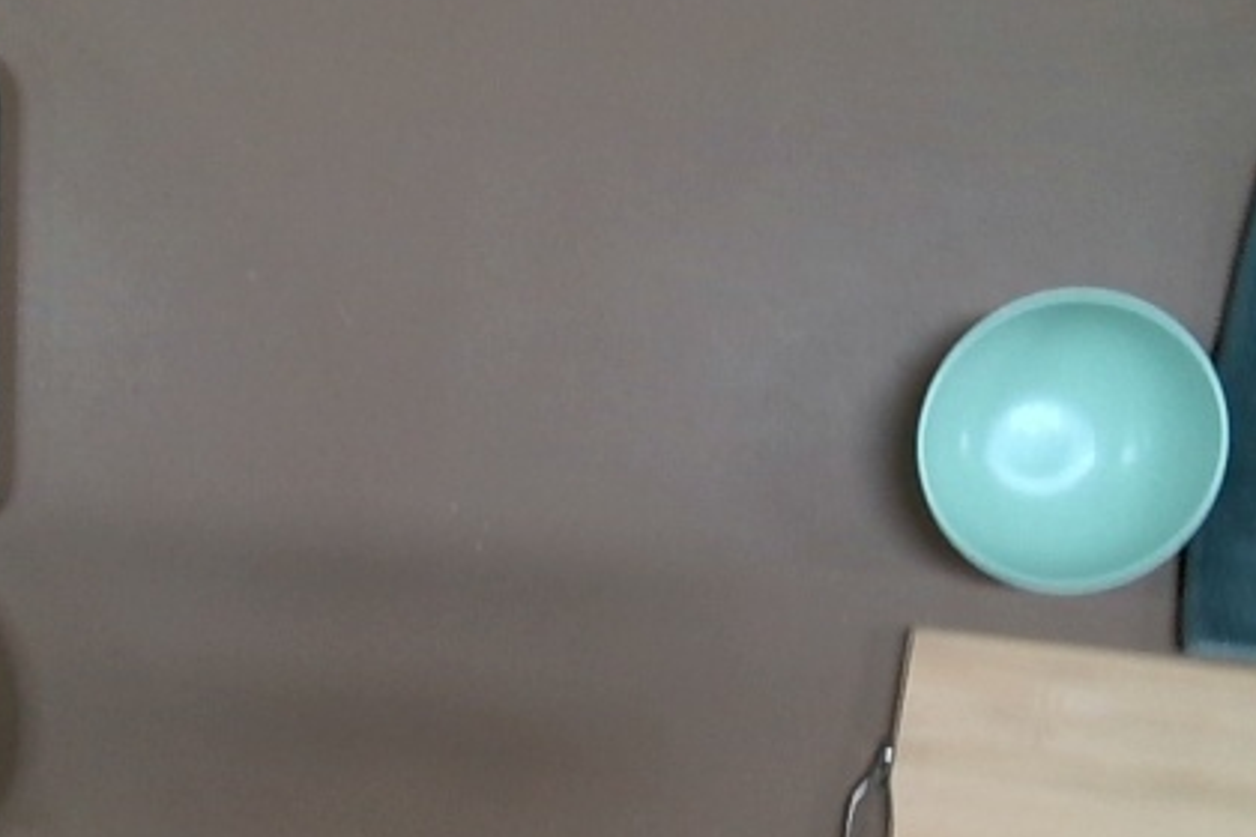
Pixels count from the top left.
[request] Compared with the spot now at the image centre, does the green bowl near (1075, 422) slip out of the picture earlier or later when the camera turns left?
[reply] earlier
[request] In a per-half count of items, which half's total, right or left, does the green bowl near (1075, 422) add to?
[reply] right
